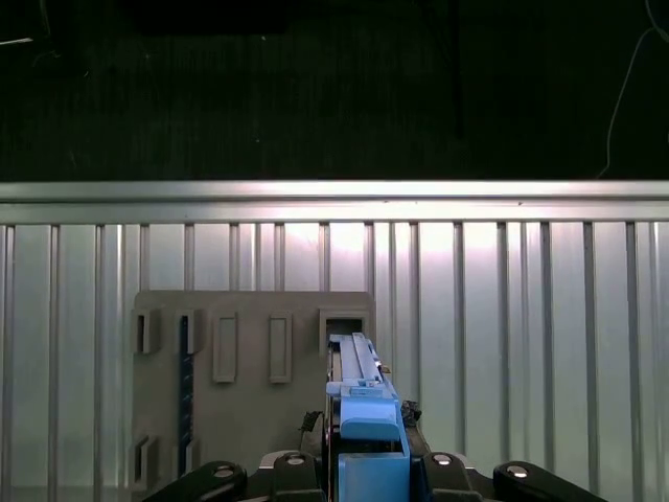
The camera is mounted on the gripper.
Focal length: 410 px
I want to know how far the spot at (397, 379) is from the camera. Depth: 0.363 m.
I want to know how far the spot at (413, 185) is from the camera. Depth: 0.369 m.
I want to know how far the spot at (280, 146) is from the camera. Depth: 1.176 m.
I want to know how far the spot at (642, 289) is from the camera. Depth: 0.369 m.
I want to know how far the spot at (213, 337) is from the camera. Depth: 0.347 m.
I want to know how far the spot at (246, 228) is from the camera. Depth: 0.365 m.
